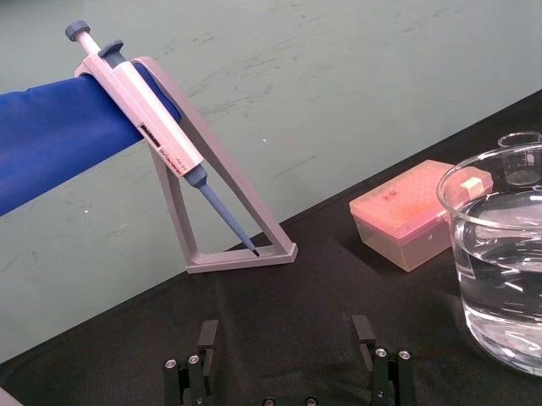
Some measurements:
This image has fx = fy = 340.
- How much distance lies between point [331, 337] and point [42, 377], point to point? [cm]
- 34.2 cm
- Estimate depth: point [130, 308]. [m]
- 0.440 m
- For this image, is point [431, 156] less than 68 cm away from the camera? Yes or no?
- yes
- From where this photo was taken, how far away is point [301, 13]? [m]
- 0.638 m
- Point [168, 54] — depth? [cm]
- 59.4 cm
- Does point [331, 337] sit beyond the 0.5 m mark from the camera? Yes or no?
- no
